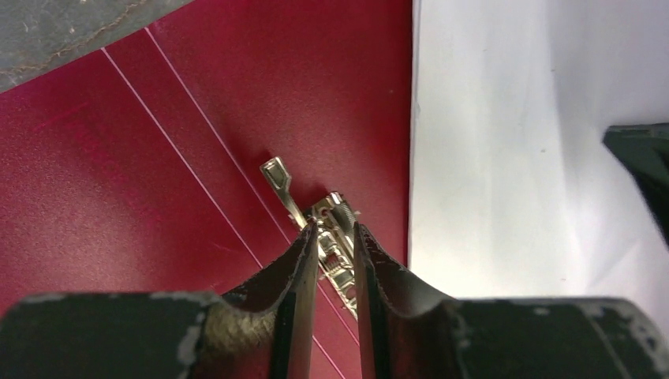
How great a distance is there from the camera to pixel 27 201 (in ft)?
0.451

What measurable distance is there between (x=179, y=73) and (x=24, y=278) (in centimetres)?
10.8

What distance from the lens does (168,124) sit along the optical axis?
148 millimetres

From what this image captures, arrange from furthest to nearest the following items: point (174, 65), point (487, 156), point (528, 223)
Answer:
1. point (528, 223)
2. point (487, 156)
3. point (174, 65)

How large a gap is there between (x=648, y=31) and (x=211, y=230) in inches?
11.16

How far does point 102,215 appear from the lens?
14.7 centimetres

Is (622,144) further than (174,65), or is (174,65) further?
(622,144)

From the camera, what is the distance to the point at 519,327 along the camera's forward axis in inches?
1.23

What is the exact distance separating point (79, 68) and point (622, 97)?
296 millimetres

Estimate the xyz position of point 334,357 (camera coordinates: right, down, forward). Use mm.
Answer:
(-3, 97, 198)

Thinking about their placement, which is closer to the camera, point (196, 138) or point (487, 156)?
point (196, 138)

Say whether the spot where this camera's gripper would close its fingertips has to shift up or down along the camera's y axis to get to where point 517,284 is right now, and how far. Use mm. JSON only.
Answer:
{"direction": "down", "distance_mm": 46}

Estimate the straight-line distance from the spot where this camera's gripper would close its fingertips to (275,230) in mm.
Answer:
39

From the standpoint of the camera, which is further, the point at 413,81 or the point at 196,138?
the point at 413,81

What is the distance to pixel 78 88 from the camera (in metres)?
0.136

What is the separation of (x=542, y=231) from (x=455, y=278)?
0.238 ft

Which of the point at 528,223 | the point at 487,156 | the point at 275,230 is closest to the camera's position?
the point at 275,230

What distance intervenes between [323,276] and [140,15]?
145 mm

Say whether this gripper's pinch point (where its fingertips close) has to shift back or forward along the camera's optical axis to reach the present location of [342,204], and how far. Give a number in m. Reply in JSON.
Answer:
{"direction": "forward", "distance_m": 0.026}

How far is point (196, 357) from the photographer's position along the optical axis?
31 millimetres

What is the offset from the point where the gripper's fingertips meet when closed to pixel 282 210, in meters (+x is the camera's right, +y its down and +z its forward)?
(-0.027, -0.009, 0.023)

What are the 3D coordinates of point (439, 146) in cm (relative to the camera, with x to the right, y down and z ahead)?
(5.6, -2.5, 19.3)

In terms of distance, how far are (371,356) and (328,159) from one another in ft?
0.376

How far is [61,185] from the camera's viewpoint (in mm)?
140

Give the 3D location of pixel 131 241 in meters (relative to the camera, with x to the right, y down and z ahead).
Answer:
(-0.094, 0.023, 0.152)

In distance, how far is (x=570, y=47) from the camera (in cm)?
20.5

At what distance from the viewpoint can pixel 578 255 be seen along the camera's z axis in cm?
24.7
